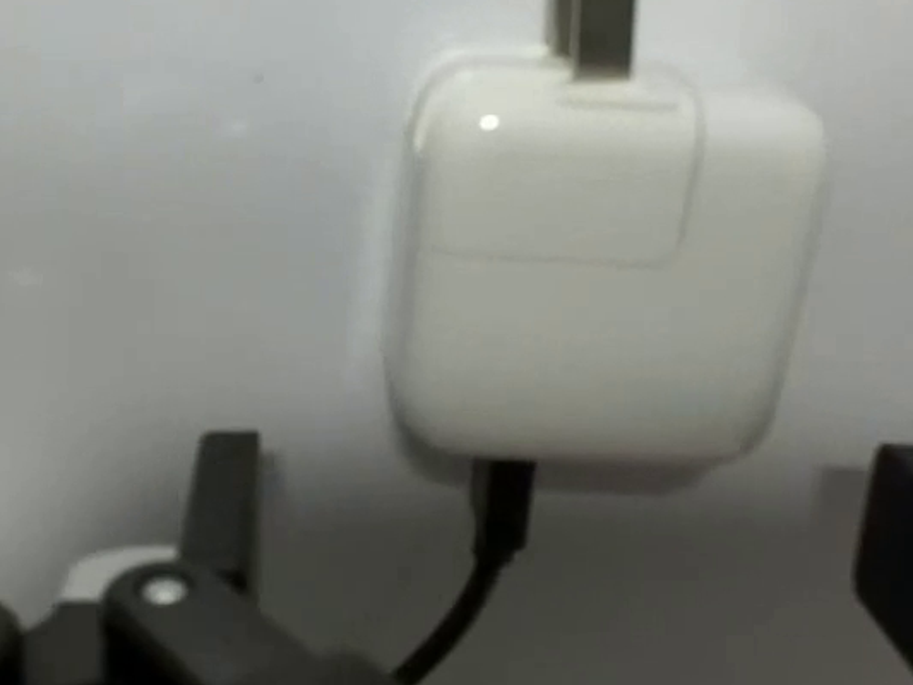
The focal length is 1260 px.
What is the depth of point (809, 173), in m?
0.14
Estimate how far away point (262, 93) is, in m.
0.16
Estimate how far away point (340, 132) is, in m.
0.16
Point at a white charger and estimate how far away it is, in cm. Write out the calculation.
Pixel: (600, 297)
Edge pixels: (403, 194), (812, 240)
Size in the image = sqrt((812 - 403)**2 + (240 - 194)**2) = 412 px
Physical size ~ 4.5 cm
Distance from the camera = focal length * physical size / size in the image = 1260 * 4.5 / 412 = 13.8 cm
